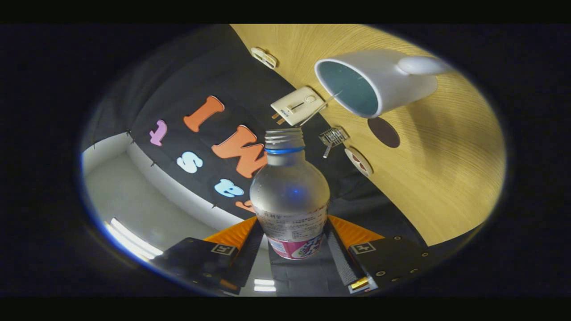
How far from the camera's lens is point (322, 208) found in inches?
4.14

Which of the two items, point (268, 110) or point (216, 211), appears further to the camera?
point (216, 211)

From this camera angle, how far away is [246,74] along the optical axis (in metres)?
0.597

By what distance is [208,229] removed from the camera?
5.783 feet

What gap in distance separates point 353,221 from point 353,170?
570 mm

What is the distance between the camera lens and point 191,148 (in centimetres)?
81.3

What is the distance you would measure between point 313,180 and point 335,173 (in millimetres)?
1180

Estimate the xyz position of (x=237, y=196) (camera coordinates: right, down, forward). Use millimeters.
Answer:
(-464, 312, 1231)

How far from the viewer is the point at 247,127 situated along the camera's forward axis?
0.813m

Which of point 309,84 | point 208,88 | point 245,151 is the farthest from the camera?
point 245,151

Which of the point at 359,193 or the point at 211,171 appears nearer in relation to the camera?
the point at 211,171

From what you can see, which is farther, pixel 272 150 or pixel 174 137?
pixel 174 137

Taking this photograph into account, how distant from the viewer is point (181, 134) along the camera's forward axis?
73.2 cm

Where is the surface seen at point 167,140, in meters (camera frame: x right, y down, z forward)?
(-0.825, -0.206, 0.723)

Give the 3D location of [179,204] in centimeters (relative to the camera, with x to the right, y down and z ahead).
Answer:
(-137.4, 54.3, 138.3)

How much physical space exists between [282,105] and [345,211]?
4.182ft

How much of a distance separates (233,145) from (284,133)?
86.5cm

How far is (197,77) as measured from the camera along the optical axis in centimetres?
53.8

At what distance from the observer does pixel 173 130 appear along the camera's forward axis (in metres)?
0.695

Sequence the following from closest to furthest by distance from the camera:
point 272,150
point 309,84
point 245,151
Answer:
point 272,150 → point 309,84 → point 245,151

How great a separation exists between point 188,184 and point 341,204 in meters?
1.447

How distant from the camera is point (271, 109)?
2.511 feet

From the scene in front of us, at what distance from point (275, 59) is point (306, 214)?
0.556 metres
